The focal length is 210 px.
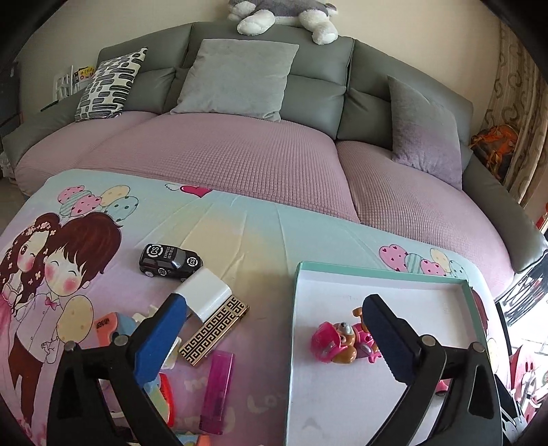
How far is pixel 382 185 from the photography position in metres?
0.465

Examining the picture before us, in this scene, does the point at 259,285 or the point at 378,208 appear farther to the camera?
the point at 378,208

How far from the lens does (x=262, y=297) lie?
213 mm

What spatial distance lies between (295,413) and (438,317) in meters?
0.228

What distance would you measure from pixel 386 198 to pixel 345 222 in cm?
18.6

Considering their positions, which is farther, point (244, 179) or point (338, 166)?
point (338, 166)

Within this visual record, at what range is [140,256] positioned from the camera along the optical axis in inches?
7.87

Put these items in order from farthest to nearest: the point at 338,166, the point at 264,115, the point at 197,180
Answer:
the point at 264,115 > the point at 338,166 > the point at 197,180

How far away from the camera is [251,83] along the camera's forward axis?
1.917ft

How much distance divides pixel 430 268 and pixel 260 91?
706 mm

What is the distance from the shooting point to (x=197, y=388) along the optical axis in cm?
14.1

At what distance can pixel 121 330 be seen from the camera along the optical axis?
11.8cm

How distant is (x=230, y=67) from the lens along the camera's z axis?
563 millimetres

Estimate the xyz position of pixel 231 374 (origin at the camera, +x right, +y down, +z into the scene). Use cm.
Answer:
(-3.6, 12.1, 15.3)

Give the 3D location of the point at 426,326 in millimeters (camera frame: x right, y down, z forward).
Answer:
(200, 117, 200)

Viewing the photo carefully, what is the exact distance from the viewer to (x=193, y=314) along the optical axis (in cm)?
17.4

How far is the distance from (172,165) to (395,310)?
1.500 ft

